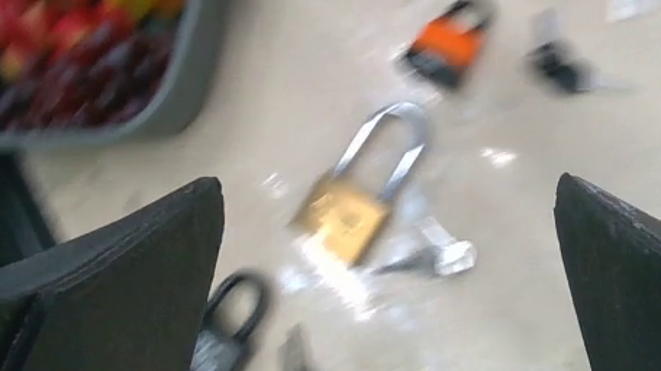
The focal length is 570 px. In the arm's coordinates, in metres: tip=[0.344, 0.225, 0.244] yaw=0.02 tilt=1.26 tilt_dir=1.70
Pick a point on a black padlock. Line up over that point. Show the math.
Black padlock: at (222, 357)
Going straight down, the gripper lands at: (511, 276)
Offset right in the image ≈ -0.198 m
Offset up in the image ≈ -0.048 m
Image right, in the arm's axes = (cos(yaw), sin(yaw)) = (cos(0.02), sin(0.02)) = (1.000, 0.020)
Image up, in the arm's axes = (-sin(yaw), cos(yaw)) = (-0.020, 1.000)
Move = offset right × image right + offset up × image up = -0.198 × (1.000, 0.020) + (-0.048) × (-0.020, 1.000) = (-0.197, -0.052) m
Target = tip + move = (0.344, 0.225) + (-0.197, -0.052) = (0.147, 0.173) m
Distance to move = √((-0.197)² + (-0.052)²) = 0.204 m
Lined up already (within 0.02 m)? 0.204 ≥ 0.02, so no
